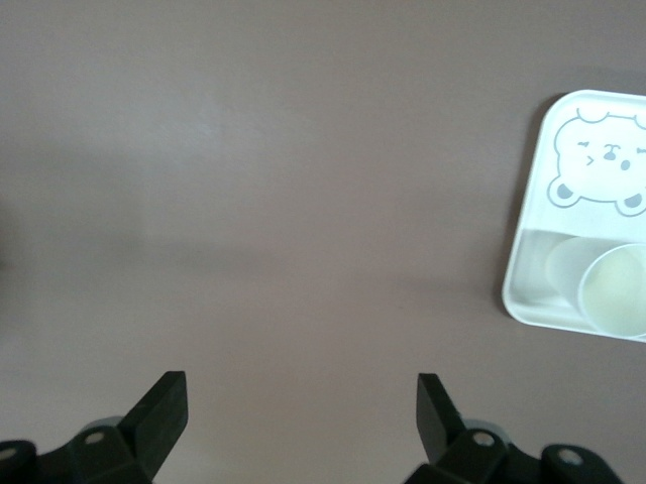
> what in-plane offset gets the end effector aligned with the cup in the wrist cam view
Shift 215 mm right and 30 mm up.
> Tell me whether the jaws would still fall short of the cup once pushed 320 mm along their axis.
No.
